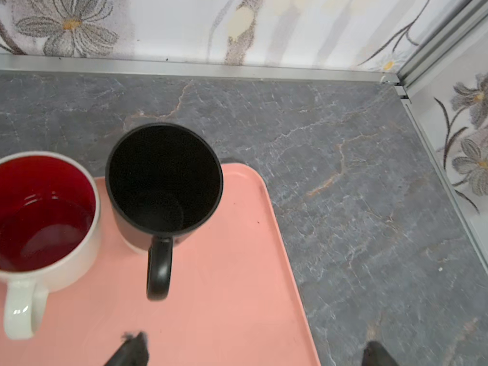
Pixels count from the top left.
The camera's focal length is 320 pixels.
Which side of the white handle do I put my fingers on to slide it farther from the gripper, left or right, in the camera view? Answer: right
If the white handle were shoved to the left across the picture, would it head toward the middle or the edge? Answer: the edge
